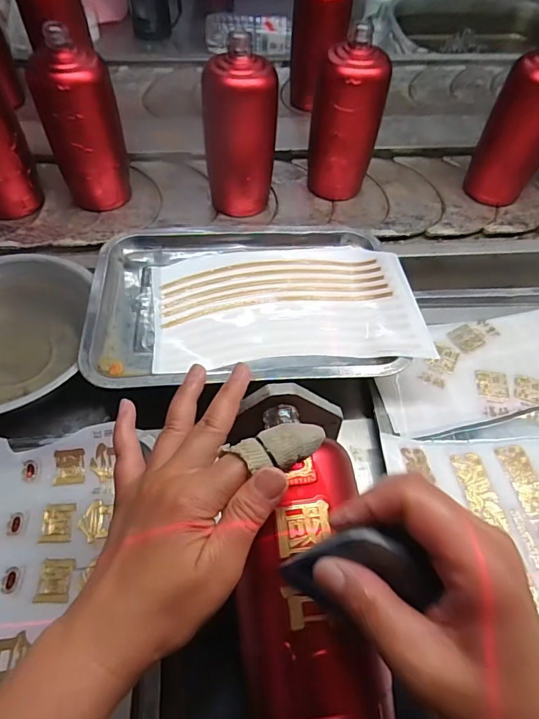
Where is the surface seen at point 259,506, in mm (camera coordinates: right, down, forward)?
(-5, 78, 238)

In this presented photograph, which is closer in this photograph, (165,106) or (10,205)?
(10,205)

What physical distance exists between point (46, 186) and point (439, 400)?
57.1 centimetres

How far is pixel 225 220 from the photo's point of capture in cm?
58.6

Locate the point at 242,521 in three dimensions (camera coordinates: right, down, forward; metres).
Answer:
(-0.014, 0.084, 0.234)

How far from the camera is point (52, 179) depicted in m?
0.619

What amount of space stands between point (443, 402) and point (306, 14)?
600 mm

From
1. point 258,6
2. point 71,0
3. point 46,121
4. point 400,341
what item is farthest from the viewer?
point 258,6

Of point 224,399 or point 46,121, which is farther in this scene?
point 46,121

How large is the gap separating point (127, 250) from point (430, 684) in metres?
0.464

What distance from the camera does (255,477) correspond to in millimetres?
242

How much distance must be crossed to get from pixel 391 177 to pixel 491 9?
2.756ft

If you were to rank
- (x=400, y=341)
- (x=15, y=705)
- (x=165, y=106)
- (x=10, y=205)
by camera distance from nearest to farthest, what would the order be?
(x=15, y=705), (x=400, y=341), (x=10, y=205), (x=165, y=106)

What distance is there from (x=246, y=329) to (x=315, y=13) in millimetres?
531

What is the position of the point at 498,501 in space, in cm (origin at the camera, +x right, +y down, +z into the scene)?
(20.2, 12.5, 39.7)

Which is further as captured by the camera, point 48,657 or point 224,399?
point 224,399

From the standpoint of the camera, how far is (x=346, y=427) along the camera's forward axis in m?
0.440

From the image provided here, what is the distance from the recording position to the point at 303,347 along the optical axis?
43.6cm

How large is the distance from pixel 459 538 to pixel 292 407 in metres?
0.155

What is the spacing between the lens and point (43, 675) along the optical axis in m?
0.207

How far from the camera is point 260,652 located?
0.803 ft

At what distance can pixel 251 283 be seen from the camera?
1.587 ft

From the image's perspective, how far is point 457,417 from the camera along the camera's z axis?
45.0 centimetres
